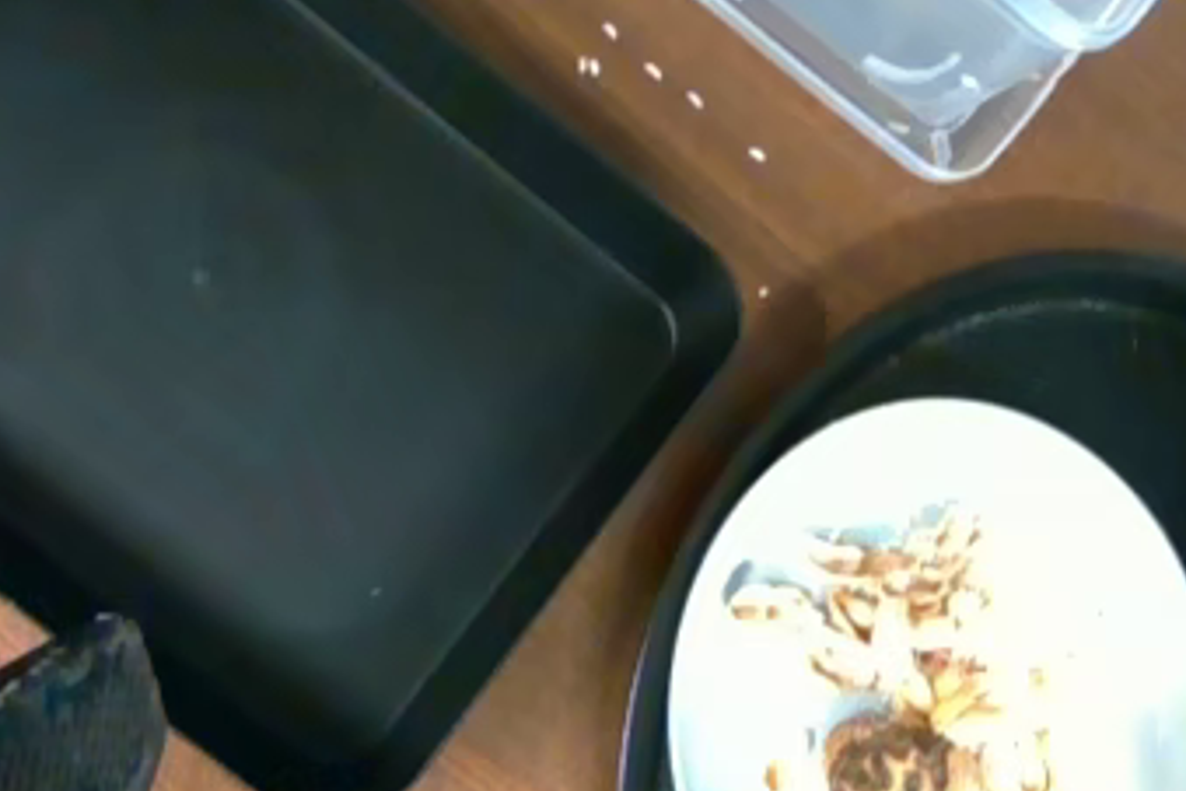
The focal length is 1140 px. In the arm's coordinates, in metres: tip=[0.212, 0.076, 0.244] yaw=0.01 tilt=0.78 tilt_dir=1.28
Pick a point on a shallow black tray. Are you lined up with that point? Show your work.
Shallow black tray: pixel (78, 201)
Spot straight below the gripper: (460, 614)
Offset right in the image ≈ -0.118 m
Offset up in the image ≈ 0.114 m
Image right, in the arm's axes = (cos(yaw), sin(yaw)) = (cos(0.01), sin(0.01)) = (1.000, 0.010)
Image up, in the arm's axes = (-sin(yaw), cos(yaw)) = (-0.010, 1.000)
Move = offset right · image right + offset up · image up = -0.118 · (1.000, 0.010) + 0.114 · (-0.010, 1.000) = (-0.119, 0.113) m
Target = tip + move = (0.212, 0.076) + (-0.119, 0.113) = (0.093, 0.189) m
Length of the move = √((-0.119)² + 0.113²) = 0.164 m
Lined up (within 0.02 m)? 0.164 ≥ 0.02, so no
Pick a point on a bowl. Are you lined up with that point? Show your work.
Bowl: pixel (918, 460)
Spot straight below the gripper: (460, 614)
Offset right in the image ≈ 0.143 m
Offset up in the image ≈ 0.050 m
Image right, in the arm's axes = (cos(yaw), sin(yaw)) = (cos(0.01), sin(0.01)) = (1.000, 0.010)
Image up, in the arm's axes = (-sin(yaw), cos(yaw)) = (-0.010, 1.000)
Move = offset right · image right + offset up · image up = 0.143 · (1.000, 0.010) + 0.050 · (-0.010, 1.000) = (0.142, 0.051) m
Target = tip + move = (0.212, 0.076) + (0.142, 0.051) = (0.354, 0.127) m
Length of the move = √(0.142² + 0.051²) = 0.151 m
Lined up (within 0.02 m)? 0.151 ≥ 0.02, so no
